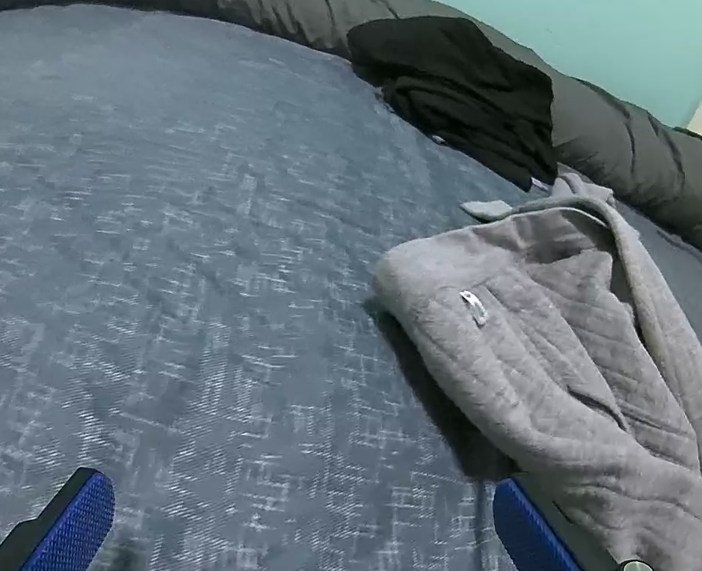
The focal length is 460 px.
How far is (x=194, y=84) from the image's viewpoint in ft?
1.379

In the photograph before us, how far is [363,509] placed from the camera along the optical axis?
0.175 metres

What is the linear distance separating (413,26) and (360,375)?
0.676 m

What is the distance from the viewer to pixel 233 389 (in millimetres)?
190

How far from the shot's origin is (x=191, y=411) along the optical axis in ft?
0.569

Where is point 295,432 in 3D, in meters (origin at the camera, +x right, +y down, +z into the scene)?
(-0.023, 0.063, 0.188)

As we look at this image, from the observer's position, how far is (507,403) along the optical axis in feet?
0.647

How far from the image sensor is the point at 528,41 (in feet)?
3.196

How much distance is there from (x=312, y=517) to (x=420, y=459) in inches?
2.52

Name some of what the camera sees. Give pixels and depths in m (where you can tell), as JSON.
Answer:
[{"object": "grey robe", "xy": [585, 365]}, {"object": "blue bed cover", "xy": [40, 245], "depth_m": 0.195}]

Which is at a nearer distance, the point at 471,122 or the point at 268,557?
the point at 268,557

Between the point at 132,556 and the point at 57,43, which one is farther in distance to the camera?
the point at 57,43

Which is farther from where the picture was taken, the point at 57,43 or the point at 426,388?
the point at 57,43

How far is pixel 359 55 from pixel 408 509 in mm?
677

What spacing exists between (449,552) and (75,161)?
0.316 m

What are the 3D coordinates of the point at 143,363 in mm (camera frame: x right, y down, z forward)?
(-88, 32, 177)

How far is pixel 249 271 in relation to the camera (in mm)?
247

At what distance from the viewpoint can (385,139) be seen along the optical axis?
49.9 centimetres
